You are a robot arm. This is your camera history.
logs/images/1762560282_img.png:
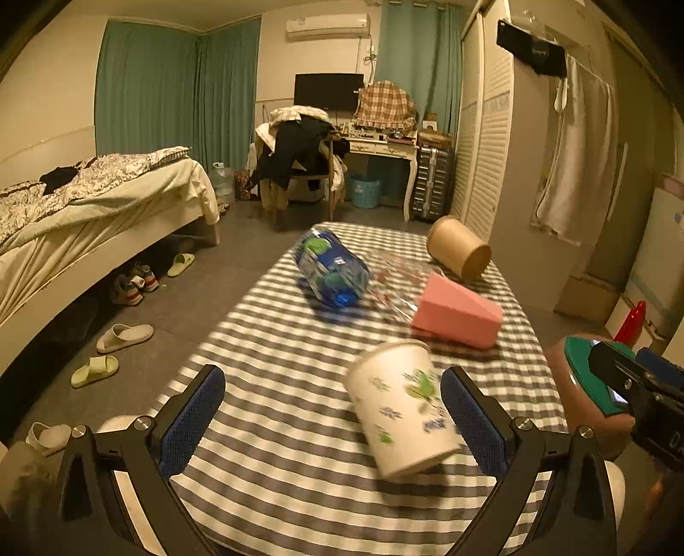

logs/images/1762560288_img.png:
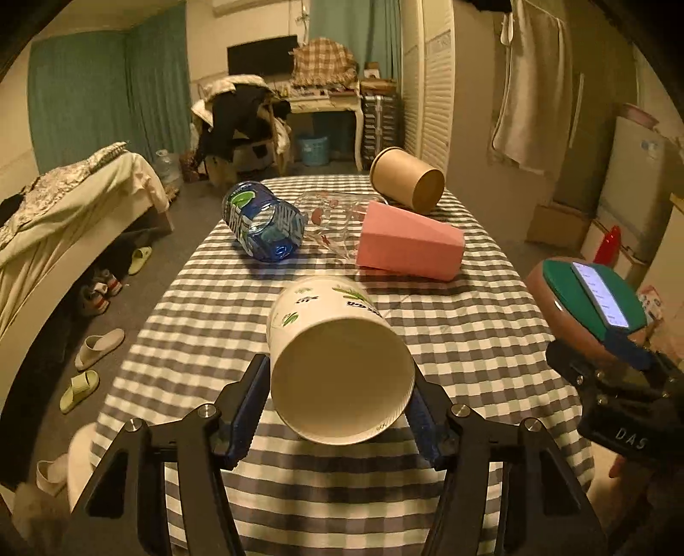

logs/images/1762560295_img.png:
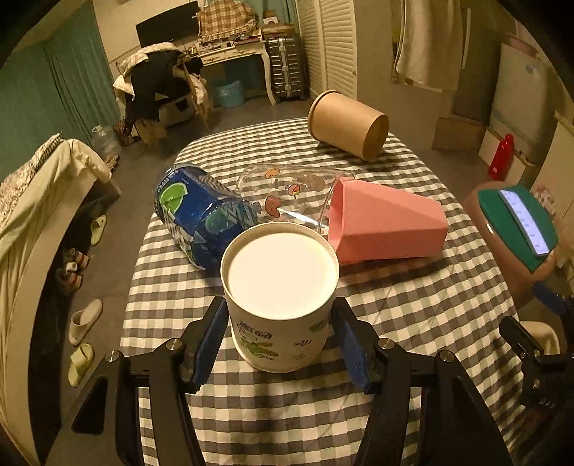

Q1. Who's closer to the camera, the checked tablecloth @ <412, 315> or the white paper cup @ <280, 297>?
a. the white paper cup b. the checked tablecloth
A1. a. the white paper cup

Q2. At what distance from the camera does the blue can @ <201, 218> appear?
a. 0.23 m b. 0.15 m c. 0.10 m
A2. b. 0.15 m

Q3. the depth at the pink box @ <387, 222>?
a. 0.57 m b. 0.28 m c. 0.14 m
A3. c. 0.14 m

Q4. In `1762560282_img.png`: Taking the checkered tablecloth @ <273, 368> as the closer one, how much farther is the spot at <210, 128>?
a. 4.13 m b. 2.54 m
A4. b. 2.54 m

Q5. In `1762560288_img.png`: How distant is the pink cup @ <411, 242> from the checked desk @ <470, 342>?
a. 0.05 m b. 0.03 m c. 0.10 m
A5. c. 0.10 m

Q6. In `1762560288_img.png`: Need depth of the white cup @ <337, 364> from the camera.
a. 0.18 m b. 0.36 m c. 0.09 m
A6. c. 0.09 m

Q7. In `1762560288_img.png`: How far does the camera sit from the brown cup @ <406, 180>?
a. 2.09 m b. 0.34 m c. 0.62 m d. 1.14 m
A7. b. 0.34 m

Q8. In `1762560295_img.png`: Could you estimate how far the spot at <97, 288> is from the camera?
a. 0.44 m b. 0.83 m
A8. b. 0.83 m

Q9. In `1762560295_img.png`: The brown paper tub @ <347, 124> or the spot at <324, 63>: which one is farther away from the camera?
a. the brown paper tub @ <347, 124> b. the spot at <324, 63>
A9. b. the spot at <324, 63>

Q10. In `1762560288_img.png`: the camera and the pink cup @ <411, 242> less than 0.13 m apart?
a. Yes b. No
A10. b. No

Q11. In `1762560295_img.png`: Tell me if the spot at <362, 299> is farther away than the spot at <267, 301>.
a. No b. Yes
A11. b. Yes

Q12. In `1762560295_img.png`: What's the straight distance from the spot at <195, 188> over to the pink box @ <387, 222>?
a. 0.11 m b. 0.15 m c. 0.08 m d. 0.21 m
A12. b. 0.15 m

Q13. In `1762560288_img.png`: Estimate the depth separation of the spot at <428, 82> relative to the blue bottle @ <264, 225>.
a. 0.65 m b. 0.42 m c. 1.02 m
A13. c. 1.02 m

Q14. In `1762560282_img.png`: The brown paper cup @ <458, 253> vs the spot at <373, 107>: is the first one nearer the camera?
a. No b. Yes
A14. b. Yes

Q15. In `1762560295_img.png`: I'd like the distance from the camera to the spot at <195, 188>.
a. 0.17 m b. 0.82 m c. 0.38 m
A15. a. 0.17 m

